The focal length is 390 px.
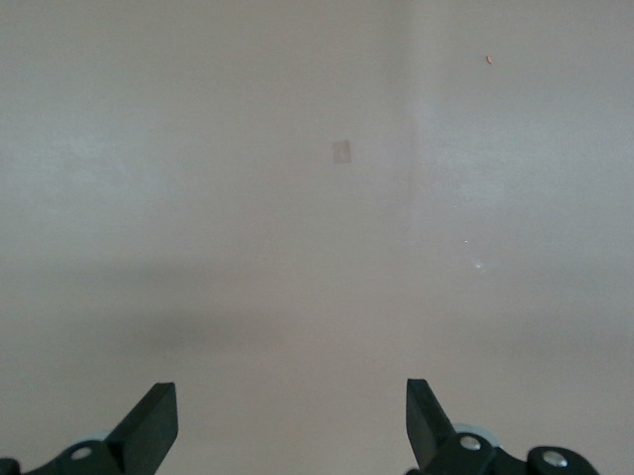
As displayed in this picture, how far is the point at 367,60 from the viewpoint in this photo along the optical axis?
20.13 inches

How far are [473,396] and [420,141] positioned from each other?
0.37 meters

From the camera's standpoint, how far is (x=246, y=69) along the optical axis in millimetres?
510

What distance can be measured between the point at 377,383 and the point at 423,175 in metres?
0.30

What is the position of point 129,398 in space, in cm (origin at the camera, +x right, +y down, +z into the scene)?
(-26.5, 22.7, 54.4)

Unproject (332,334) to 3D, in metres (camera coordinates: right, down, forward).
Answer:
(0.021, 0.136, 0.542)

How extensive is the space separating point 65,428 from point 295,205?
455mm

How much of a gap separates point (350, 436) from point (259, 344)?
188mm

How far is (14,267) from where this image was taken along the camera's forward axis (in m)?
0.53

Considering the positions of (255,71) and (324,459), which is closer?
(255,71)

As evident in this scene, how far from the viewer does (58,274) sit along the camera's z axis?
528mm

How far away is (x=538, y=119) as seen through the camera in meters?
0.52

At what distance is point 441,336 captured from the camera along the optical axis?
54.5 centimetres

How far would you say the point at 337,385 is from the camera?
0.55 meters

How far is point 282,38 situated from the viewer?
0.51 m

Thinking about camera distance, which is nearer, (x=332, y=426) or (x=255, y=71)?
(x=255, y=71)

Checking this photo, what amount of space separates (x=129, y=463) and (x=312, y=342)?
43.8 centimetres

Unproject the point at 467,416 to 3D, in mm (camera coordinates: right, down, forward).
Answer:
(218, 259, 556)

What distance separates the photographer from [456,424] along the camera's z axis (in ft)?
1.82

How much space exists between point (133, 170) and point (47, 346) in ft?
0.90

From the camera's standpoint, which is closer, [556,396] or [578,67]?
[578,67]
